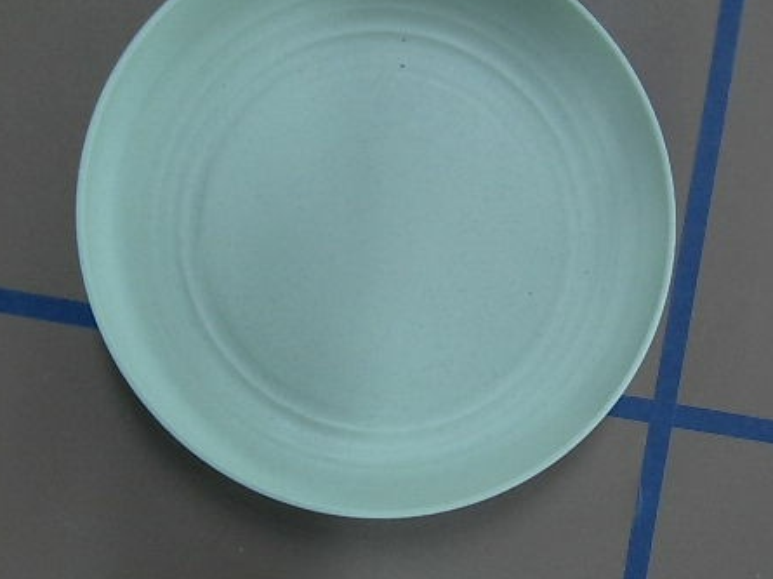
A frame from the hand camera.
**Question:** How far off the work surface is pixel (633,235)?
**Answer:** about 19 mm

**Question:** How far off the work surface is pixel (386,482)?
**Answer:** about 17 mm

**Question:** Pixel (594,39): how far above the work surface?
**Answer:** about 22 mm

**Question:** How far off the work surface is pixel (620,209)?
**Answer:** about 18 mm

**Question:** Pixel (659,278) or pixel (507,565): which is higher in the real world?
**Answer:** pixel (659,278)

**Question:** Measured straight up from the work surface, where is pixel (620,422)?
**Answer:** about 0 mm

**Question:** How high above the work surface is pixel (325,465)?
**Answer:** about 16 mm

